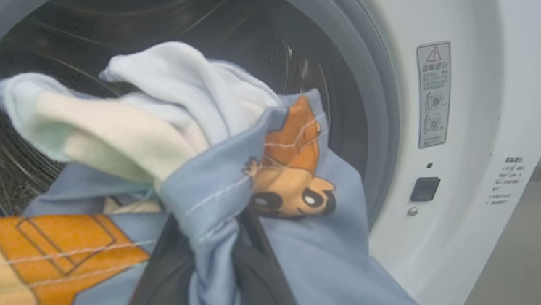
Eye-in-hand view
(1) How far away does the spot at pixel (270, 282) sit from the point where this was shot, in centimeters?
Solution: 6.9 centimeters
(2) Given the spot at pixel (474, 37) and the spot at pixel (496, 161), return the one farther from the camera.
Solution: the spot at pixel (496, 161)
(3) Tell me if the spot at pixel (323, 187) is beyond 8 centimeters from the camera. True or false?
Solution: true
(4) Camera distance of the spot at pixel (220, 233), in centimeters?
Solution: 7.4 centimeters
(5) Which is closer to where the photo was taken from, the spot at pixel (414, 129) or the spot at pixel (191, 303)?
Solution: the spot at pixel (191, 303)
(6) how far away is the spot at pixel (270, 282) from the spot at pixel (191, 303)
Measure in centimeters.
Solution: 1.6 centimeters
